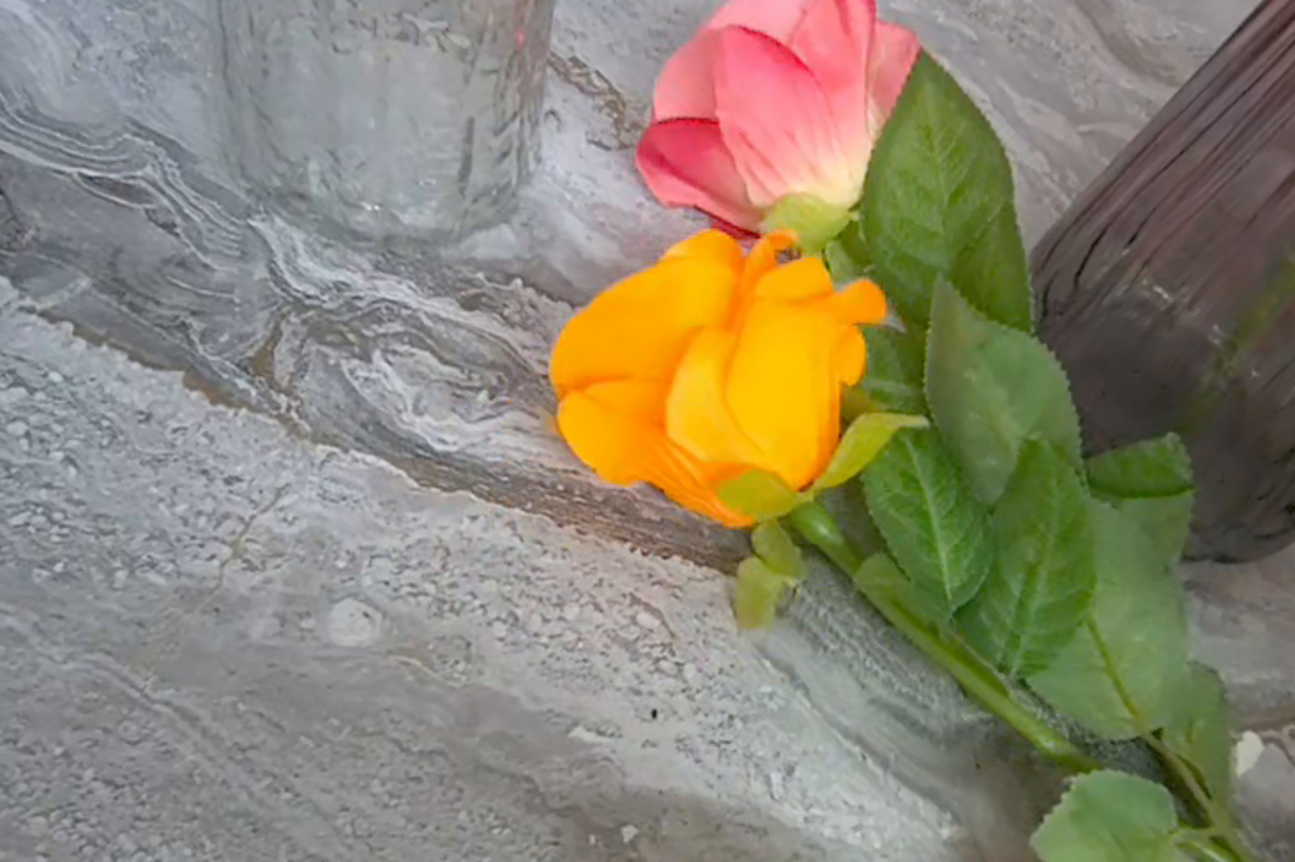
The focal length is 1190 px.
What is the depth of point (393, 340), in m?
0.274
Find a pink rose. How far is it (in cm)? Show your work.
Location: (772, 98)
Edge pixels: (677, 51), (876, 133)
Size in the image = sqrt((876 - 677)^2 + (133 - 51)^2) = 215 px
Actual size: about 5.1 cm
Depth = focal length * actual size / size in the image = 1190 * 5.1 / 215 = 28.2 cm
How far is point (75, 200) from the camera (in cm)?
26.4
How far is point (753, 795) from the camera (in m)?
0.255
